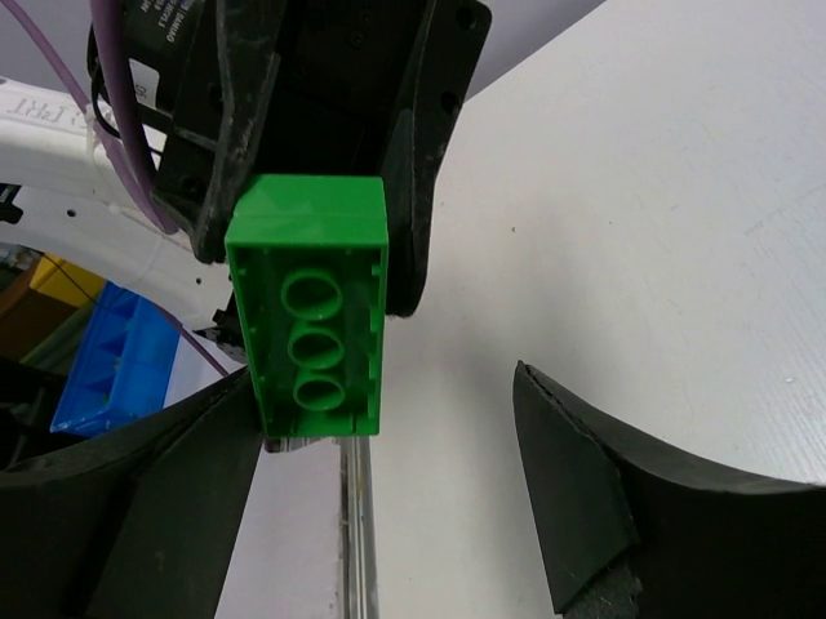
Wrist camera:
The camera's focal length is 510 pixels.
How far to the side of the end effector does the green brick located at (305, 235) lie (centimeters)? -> 1.5cm left
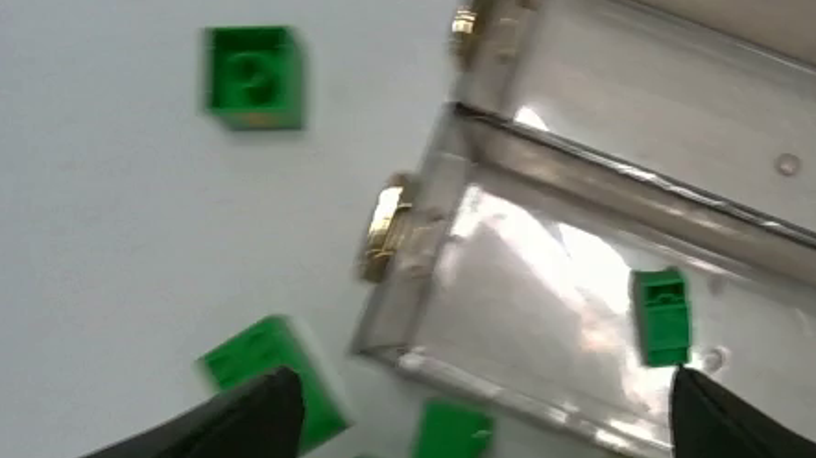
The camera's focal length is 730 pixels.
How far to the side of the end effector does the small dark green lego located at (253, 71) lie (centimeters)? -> 9.1cm left
